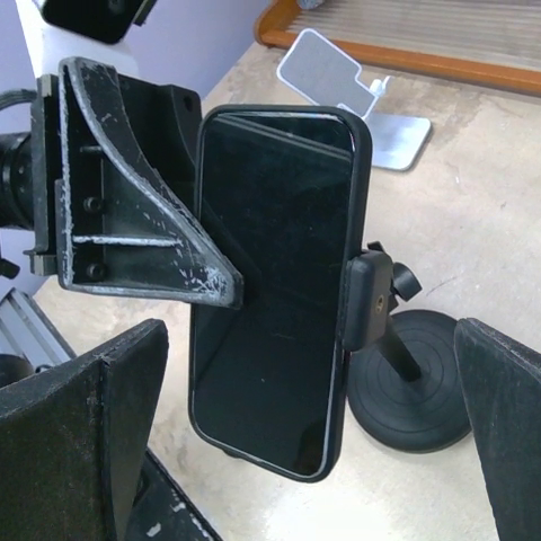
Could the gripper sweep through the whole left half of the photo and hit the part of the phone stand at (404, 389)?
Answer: no
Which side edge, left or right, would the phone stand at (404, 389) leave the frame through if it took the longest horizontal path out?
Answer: left
